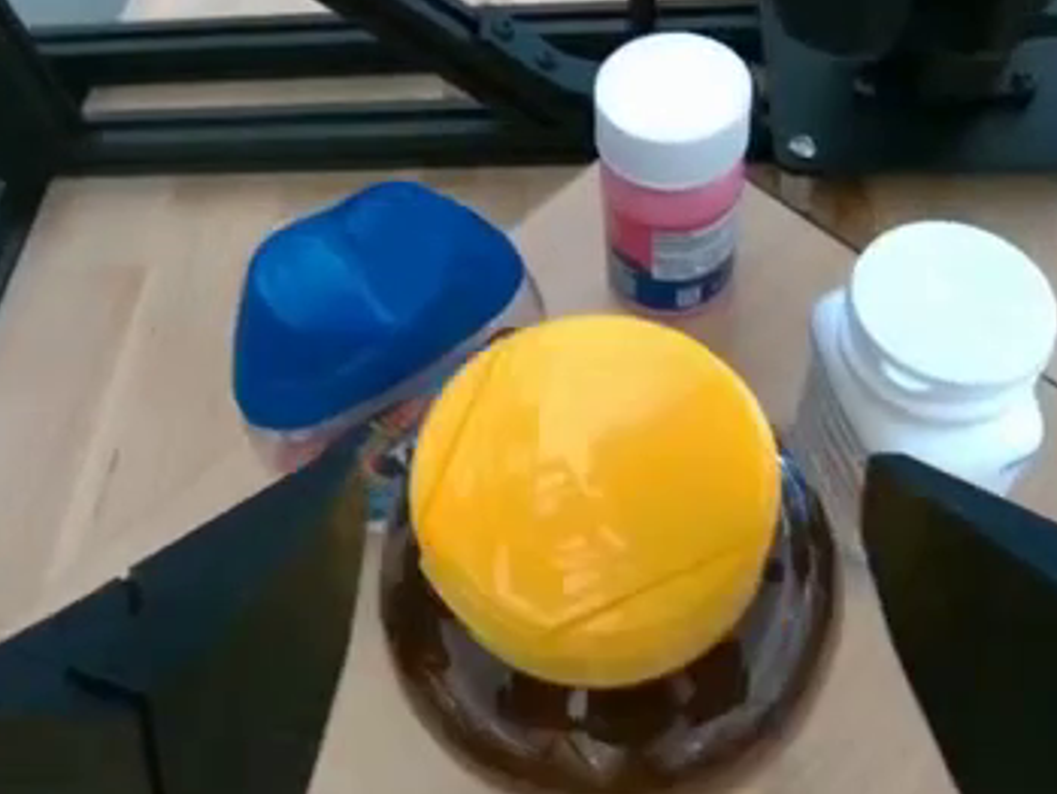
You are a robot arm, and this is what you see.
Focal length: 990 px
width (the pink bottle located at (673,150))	3.7 centimetres
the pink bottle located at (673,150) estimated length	7.7 centimetres
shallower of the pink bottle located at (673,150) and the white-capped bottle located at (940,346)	the white-capped bottle
